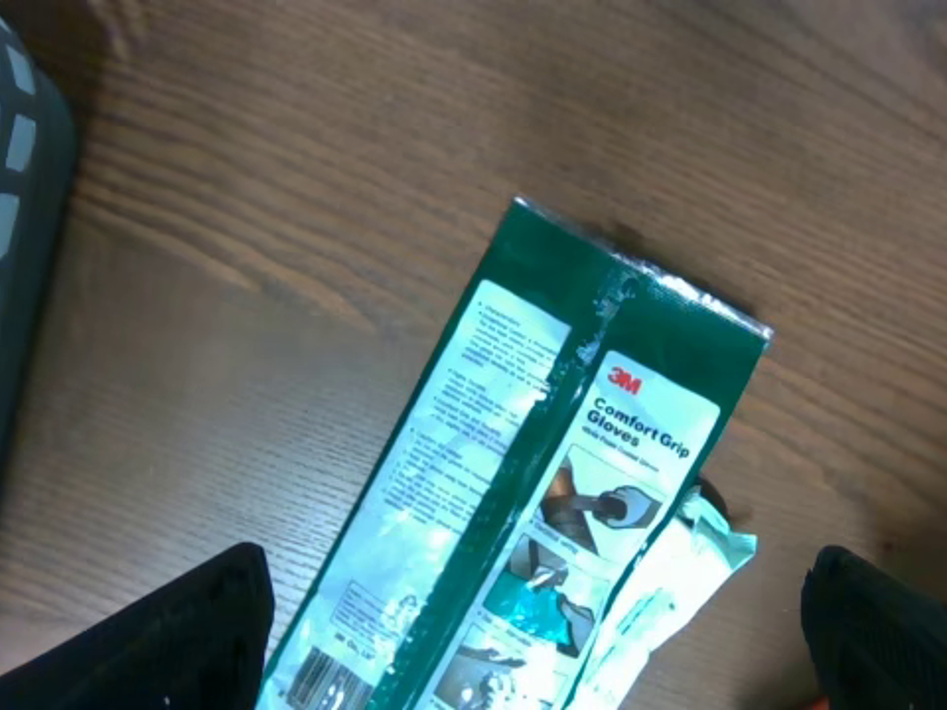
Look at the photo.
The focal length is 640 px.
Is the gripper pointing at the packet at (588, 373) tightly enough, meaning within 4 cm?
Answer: No.
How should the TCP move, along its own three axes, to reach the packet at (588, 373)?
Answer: Right 2.6 cm, then down 6.6 cm, then forward 19.4 cm.
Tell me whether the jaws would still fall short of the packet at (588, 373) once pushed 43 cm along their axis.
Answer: No.
